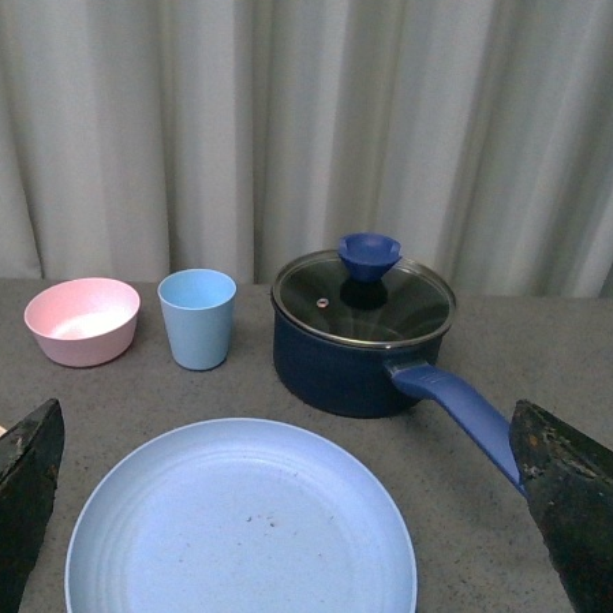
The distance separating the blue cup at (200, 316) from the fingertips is 416 mm.
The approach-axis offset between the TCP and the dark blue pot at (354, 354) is 293 mm.
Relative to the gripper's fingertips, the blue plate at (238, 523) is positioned 3 mm to the left, 277 mm down and 184 mm forward.
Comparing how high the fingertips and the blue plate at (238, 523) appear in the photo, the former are higher.
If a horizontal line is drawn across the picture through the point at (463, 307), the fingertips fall below it.
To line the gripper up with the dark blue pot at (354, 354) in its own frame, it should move 94 mm to the right and 204 mm down.
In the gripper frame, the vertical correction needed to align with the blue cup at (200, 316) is 208 mm down.
